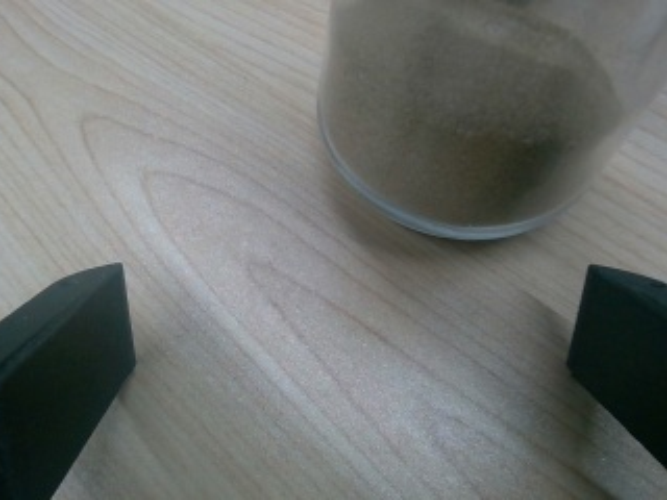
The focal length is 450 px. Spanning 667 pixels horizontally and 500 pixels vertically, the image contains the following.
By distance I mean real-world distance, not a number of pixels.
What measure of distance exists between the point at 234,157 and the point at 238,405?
65 millimetres

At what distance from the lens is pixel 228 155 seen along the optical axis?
4.80 inches

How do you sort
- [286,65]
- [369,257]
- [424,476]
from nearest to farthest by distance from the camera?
1. [424,476]
2. [369,257]
3. [286,65]

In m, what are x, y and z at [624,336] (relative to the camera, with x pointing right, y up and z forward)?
(0.046, -0.014, 0.075)

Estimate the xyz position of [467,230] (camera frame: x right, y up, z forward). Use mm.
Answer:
(31, 5, 106)

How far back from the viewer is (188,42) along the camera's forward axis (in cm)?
14.1

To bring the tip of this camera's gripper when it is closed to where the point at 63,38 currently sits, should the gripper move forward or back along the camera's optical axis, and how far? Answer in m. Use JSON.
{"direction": "forward", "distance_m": 0.027}

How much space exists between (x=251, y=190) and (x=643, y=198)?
102 millimetres

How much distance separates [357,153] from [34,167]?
8.7 cm

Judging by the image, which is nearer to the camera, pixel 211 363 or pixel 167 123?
pixel 211 363

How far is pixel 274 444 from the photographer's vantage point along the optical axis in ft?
0.296

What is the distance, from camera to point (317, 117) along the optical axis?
12.9 cm

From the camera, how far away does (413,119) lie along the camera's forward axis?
85mm

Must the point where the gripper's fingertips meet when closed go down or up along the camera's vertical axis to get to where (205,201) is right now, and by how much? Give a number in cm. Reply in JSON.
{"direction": "up", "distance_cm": 1.9}

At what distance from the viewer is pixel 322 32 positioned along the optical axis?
0.477 ft

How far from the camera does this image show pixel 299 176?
120 mm

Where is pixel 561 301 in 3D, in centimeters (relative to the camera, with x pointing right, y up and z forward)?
(5.3, -1.2, 10.8)

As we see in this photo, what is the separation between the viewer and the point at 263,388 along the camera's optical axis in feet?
0.313

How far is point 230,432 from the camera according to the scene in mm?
91

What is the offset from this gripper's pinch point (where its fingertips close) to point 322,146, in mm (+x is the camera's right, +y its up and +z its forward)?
(-6, 35, 12)

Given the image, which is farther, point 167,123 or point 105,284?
point 167,123

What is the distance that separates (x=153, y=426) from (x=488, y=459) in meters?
0.068

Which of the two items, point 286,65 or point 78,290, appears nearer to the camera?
point 78,290

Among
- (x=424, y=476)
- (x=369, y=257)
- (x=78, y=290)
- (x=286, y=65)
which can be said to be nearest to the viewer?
(x=78, y=290)

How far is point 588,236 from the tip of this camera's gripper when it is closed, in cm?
6.2

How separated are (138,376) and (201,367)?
0.013 m

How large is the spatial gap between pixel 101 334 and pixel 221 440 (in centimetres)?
3.5
